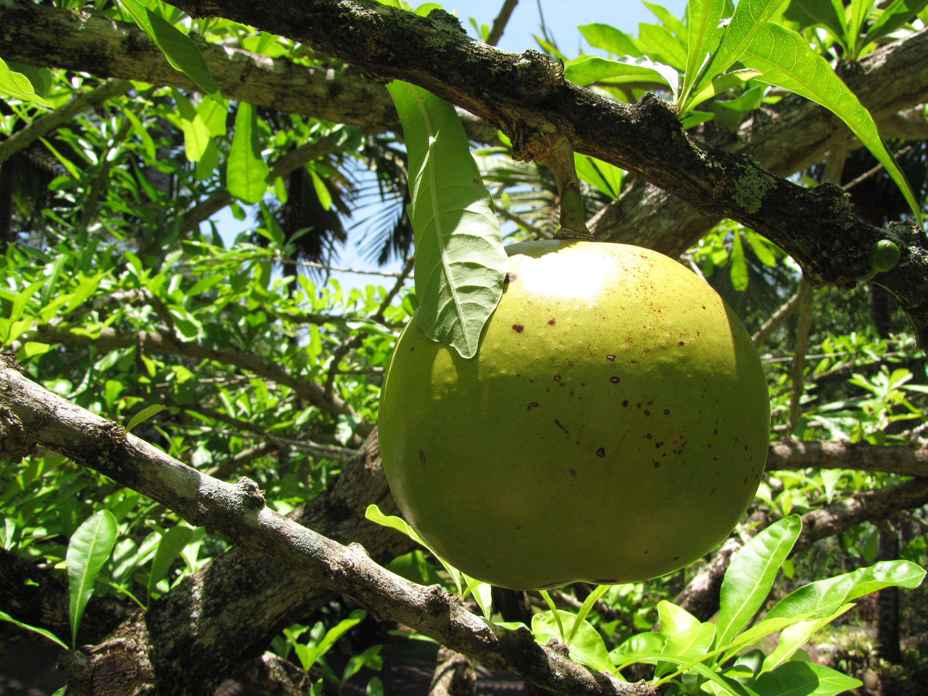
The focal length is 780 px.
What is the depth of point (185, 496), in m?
0.364
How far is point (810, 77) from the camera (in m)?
0.382
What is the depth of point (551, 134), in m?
0.381
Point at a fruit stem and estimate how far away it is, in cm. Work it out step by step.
Pixel: (568, 193)
Opposite edges: (559, 142), (576, 238)
Size in pixels = sqrt((576 - 559)^2 + (238 - 142)^2) = 97 px
Real size: about 5.4 cm
Depth = focal length * real size / size in pixels = 780 * 5.4 / 97 = 43.4 cm
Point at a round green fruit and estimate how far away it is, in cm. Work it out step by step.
Pixel: (580, 421)
Opposite edges: (391, 488), (758, 360)
Size in pixels = sqrt((758 - 391)^2 + (488 - 360)^2) = 389 px
Real size: about 17.4 cm
Depth = focal length * real size / size in pixels = 780 * 17.4 / 389 = 34.9 cm
